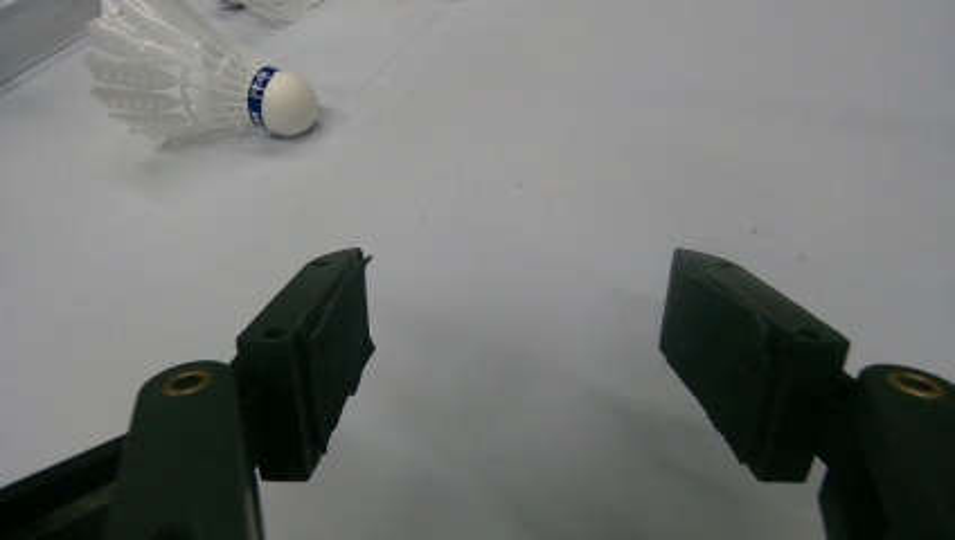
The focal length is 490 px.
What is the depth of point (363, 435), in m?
0.121
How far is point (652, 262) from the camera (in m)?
0.140
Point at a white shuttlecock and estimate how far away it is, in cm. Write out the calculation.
Pixel: (181, 86)
Opposite edges: (91, 68), (273, 68)
Size in pixels = 273 - 91 = 182 px
Real size ≈ 6.7 cm
Distance = focal length × real size / size in pixels = 490 × 6.7 / 182 = 18.0 cm
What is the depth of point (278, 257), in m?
0.167
